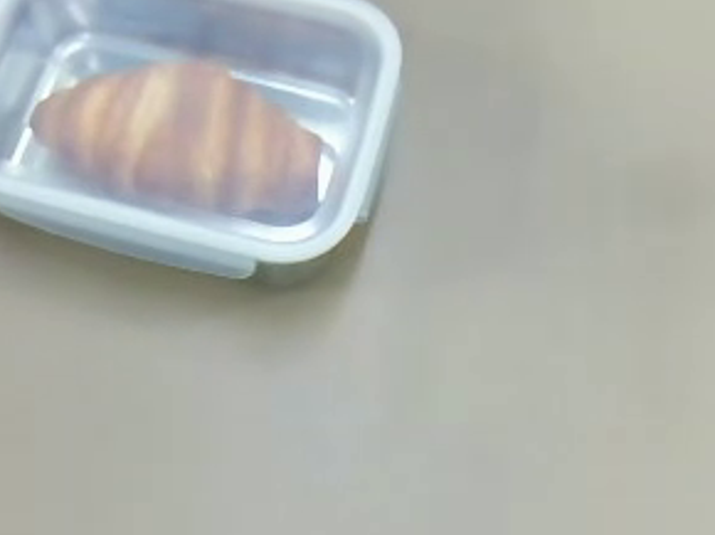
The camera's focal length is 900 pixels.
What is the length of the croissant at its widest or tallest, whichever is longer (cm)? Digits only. 13.6
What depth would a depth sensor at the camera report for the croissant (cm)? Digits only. 39.1
